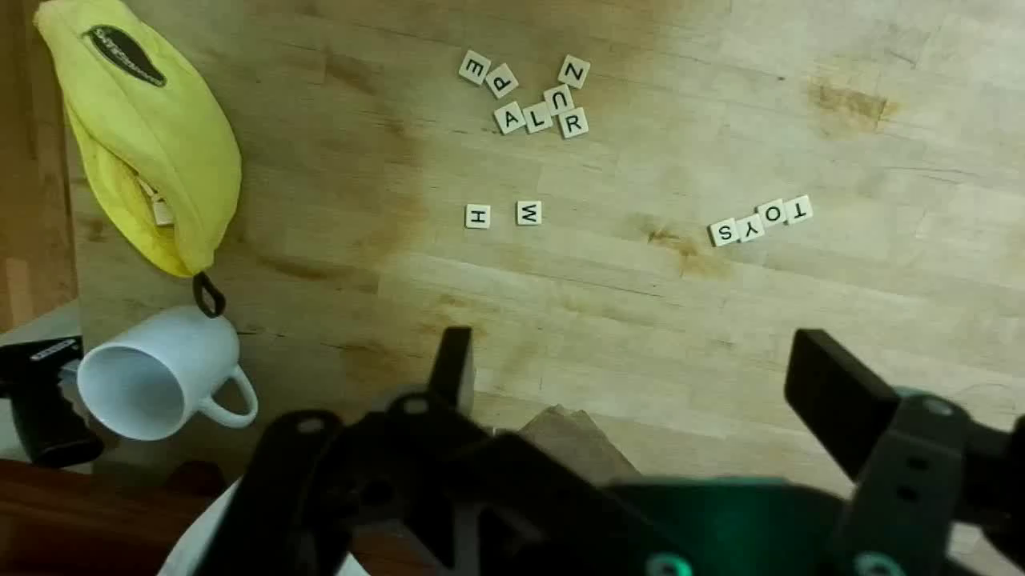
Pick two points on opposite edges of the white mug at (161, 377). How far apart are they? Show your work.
Actual span ≈ 9.1 cm
Edge pixels: (144, 320), (178, 430)
Span in pixels = √((178 − 144)² + (430 − 320)²) = 115 px
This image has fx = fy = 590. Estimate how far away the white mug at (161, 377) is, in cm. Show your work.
Distance from the camera = focal length × actual span / span in pixels = 590 × 9.1 / 115 = 46.7 cm
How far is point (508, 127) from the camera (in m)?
0.443
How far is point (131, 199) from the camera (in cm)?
42.8
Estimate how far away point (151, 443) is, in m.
0.581
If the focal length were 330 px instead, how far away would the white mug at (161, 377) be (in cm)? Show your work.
Distance from the camera = focal length × actual span / span in pixels = 330 × 9.1 / 115 = 26.1 cm
